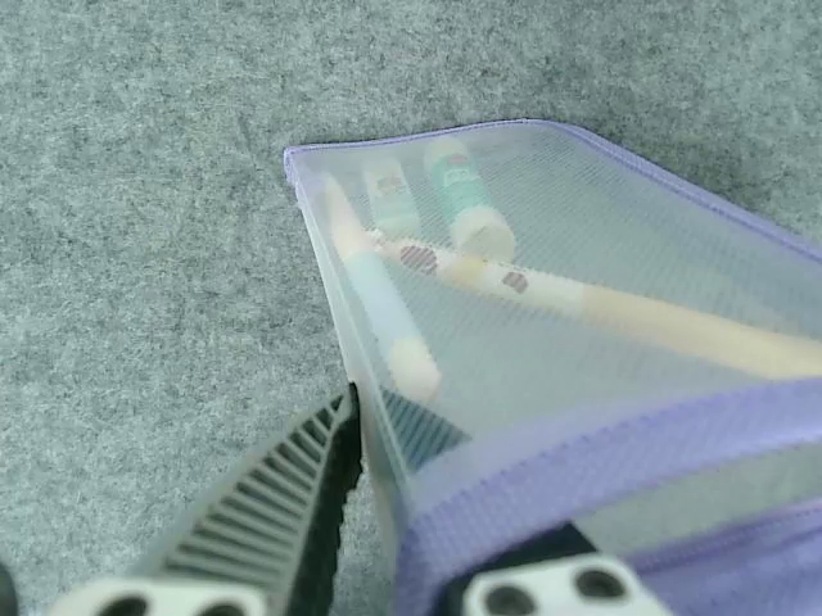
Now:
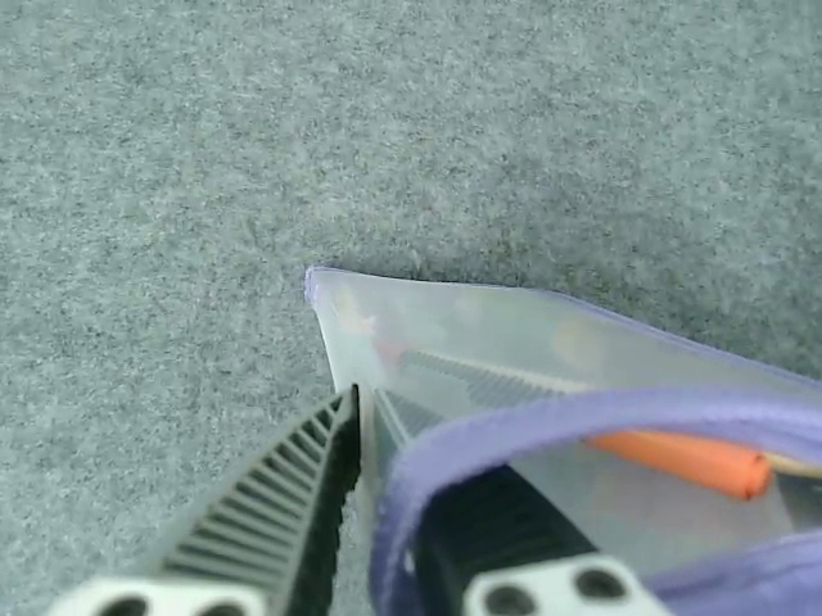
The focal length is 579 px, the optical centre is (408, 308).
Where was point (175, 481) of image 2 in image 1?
[159, 404]
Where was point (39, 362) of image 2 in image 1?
[6, 267]
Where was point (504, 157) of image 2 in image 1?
[547, 60]
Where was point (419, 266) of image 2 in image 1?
hidden
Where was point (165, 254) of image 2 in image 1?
[143, 152]
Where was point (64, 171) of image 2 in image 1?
[21, 37]
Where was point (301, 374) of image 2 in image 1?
[295, 301]
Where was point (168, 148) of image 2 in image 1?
[145, 16]
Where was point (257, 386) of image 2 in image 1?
[247, 312]
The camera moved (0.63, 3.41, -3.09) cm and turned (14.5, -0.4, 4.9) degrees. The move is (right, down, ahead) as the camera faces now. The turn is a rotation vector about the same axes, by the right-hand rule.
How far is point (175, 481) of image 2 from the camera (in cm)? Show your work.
Match in image 1: (159, 404)
Lens distortion: small
Without the rotation = (159, 404) rotated by (-14.5, 0.4, -4.9) degrees = (160, 587)
Disparity in y = 587 - 481 = 106 px
Pixels from centre = 587 - 308 = 279 px
Depth = (focal length * move down - pixels from centre * move ahead) / disparity = (579 * 3.41 - 279 * (-3.09)) / 106 = (1974.39 - (-862.11)) / 106 = 2836.5 / 106 = 26.8 cm
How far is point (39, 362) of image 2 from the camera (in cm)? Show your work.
Match in image 1: (6, 267)
Lens distortion: small
Without the rotation = (6, 267) rotated by (-14.5, 0.4, -4.9) degrees = (8, 450)
Disparity in y = 450 - 362 = 88 px
Pixels from centre = 450 - 308 = 142 px
Depth = (focal length * move down - pixels from centre * move ahead) / disparity = (579 * 3.41 - 142 * (-3.09)) / 88 = (1974.39 - (-438.78)) / 88 = 2413.17 / 88 = 27.4 cm
